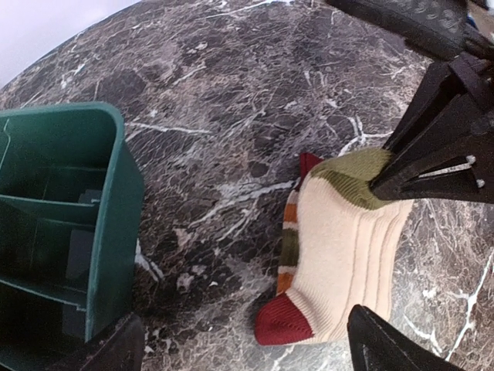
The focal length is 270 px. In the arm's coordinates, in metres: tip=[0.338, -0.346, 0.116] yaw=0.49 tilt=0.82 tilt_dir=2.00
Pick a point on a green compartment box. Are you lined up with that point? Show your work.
Green compartment box: at (72, 185)
Going straight down, the gripper lands at: (237, 309)
Offset right in the image ≈ -0.152 m
Offset up in the image ≈ 0.099 m
Image right, in the arm's axes = (cos(yaw), sin(yaw)) = (cos(0.49), sin(0.49)) = (0.882, 0.471)
Image up, in the arm's axes = (-sin(yaw), cos(yaw)) = (-0.471, 0.882)
Move = offset right * image right + offset up * image up = -0.152 * (0.882, 0.471) + 0.099 * (-0.471, 0.882) = (-0.181, 0.016) m
Target = tip + move = (0.338, -0.346) + (-0.181, 0.016) = (0.157, -0.330) m
Length of the move = sqrt((-0.181)^2 + 0.016^2) = 0.182 m
Lined up (within 0.02 m)? 0.182 >= 0.02, so no
